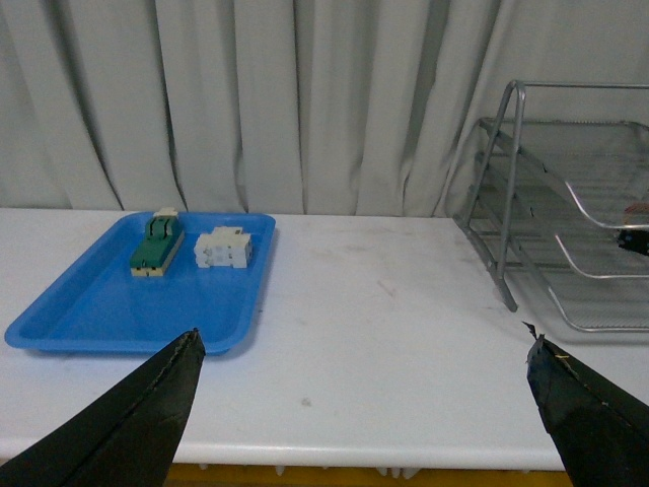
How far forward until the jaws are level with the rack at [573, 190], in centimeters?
30.9 cm
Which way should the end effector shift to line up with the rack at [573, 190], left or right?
right
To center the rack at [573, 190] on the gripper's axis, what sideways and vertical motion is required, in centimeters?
right: 24.7 cm, then down: 8.4 cm
